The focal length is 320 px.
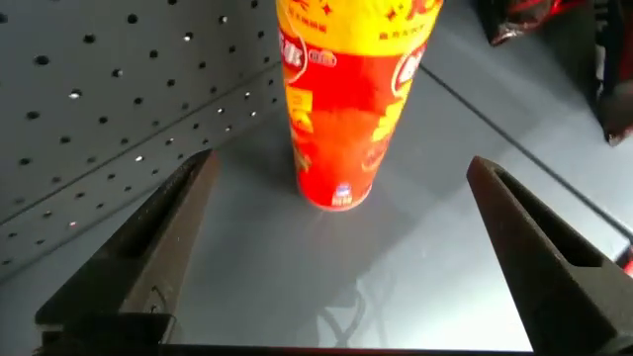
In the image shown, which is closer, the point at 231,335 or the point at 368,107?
the point at 368,107

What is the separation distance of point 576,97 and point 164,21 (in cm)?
37.0

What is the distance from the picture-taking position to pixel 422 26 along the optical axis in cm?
11.2

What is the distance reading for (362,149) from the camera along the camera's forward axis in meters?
0.181

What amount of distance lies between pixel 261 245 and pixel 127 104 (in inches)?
5.22

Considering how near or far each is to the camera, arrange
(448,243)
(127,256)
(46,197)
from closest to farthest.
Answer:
(127,256), (46,197), (448,243)

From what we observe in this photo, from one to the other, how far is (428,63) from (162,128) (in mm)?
266

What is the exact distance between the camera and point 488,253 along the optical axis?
25.2cm

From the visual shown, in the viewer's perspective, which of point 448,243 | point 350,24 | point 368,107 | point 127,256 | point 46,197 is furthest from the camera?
point 448,243

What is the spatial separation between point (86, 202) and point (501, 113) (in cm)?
35.8

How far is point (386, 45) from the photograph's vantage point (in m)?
0.114

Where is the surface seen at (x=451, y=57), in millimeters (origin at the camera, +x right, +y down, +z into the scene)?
(145, -131, 343)

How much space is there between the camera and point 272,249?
0.251m

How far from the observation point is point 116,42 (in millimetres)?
160

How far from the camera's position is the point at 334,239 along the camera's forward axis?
10.05 inches

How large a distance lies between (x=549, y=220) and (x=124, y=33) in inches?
7.61

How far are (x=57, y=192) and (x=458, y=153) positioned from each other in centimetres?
30.4

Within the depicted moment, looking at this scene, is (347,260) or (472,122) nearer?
(347,260)

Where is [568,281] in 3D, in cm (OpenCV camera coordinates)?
(5.8, 2.3, 7.4)

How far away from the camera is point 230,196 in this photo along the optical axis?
27.0 cm

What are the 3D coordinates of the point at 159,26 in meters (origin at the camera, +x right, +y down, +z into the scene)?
(-0.080, -0.081, 0.169)

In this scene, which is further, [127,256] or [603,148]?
[603,148]

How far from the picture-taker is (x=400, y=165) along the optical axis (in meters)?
0.285
